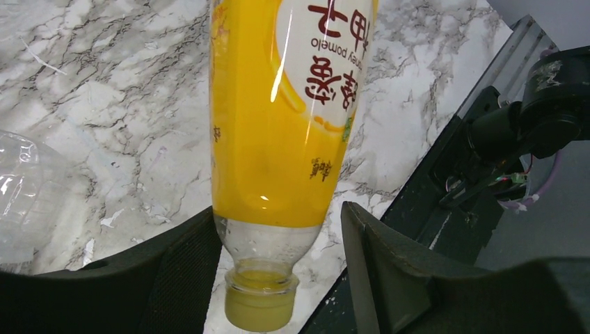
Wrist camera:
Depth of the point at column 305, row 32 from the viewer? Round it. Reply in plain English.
In this image, the depth of the point at column 305, row 32 is roughly 10 cm.
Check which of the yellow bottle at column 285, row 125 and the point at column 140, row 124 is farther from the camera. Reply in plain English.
Comparing the point at column 140, row 124 and the yellow bottle at column 285, row 125, the more distant object is the point at column 140, row 124.
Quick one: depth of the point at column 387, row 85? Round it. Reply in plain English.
The z-distance from the camera to the point at column 387, row 85 is 37 cm.
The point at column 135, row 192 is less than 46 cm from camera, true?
yes
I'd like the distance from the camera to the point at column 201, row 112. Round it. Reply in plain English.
The point at column 201, row 112 has a depth from the camera of 28 cm.
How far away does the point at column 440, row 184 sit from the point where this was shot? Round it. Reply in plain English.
The z-distance from the camera to the point at column 440, row 184 is 36 cm.
